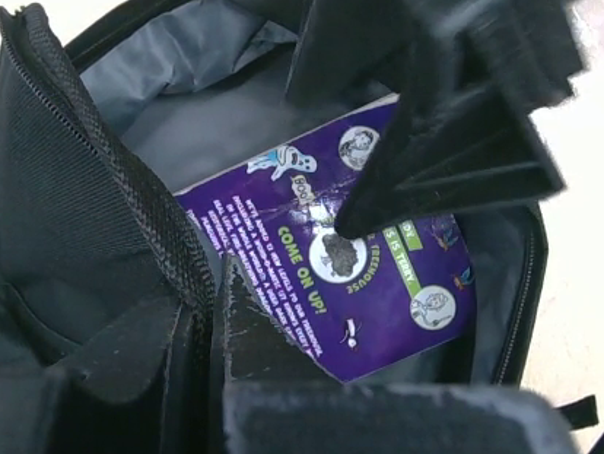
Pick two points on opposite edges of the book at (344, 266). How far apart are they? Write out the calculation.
Real size ≈ 12.6 cm
Endpoints: (286, 145), (390, 363)
Apparent size = √((390 − 286)² + (363 − 145)²) = 242 px
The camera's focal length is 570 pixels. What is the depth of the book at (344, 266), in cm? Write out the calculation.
Depth = focal length × real size ÷ apparent size = 570 × 12.6 ÷ 242 = 29.7 cm
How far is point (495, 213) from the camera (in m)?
0.297
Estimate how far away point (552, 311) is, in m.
0.323
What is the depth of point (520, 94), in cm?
14.8
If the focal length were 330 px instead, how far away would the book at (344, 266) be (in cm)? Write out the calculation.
Depth = focal length × real size ÷ apparent size = 330 × 12.6 ÷ 242 = 17.2 cm
